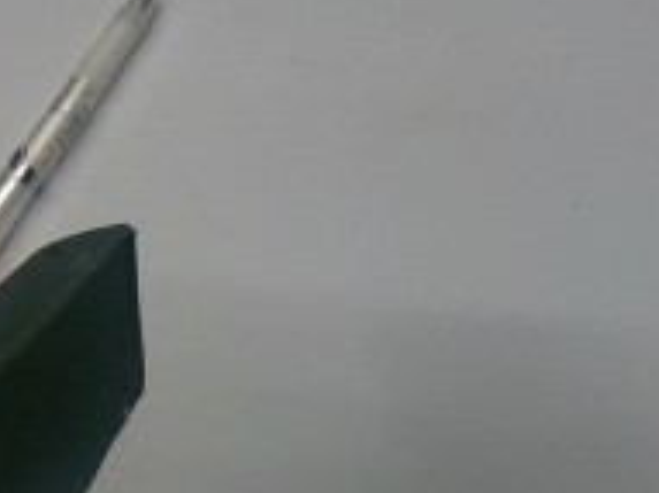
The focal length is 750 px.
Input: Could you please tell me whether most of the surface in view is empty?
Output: Yes, it is.
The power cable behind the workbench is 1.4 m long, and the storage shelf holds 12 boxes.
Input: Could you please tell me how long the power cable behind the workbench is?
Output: The power cable behind the workbench is 1.4 m long.
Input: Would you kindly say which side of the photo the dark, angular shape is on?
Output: The dark, angular shape is on the left side.
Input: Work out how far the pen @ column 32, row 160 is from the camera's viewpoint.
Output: Approximately 230 mm.
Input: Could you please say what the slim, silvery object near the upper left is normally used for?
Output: Writing or drawing
